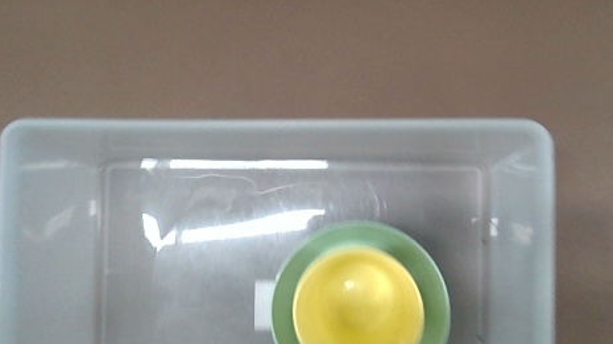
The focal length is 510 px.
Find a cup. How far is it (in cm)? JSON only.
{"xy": [357, 313], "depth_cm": 30.8}
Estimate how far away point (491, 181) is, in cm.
38.6
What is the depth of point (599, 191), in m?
0.386
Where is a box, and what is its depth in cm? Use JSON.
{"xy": [50, 133], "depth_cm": 30.9}
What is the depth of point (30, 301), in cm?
32.2
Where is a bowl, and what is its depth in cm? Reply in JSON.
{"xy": [435, 323], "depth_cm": 33.4}
